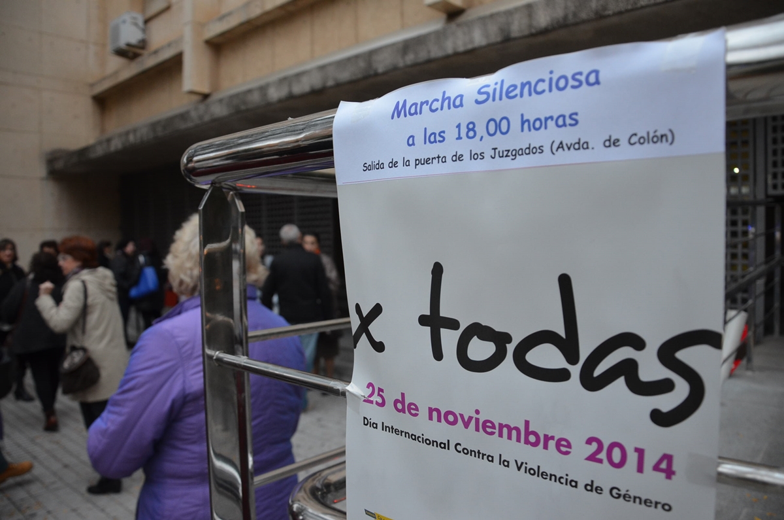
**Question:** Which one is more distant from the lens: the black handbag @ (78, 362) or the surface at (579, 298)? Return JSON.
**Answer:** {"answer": "black handbag @ (78, 362)"}

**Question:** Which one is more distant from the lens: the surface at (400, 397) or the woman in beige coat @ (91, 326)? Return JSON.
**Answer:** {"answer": "woman in beige coat @ (91, 326)"}

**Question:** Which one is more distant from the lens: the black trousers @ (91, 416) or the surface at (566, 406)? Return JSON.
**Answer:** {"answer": "black trousers @ (91, 416)"}

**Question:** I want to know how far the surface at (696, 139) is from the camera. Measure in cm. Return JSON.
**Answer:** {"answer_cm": 142}

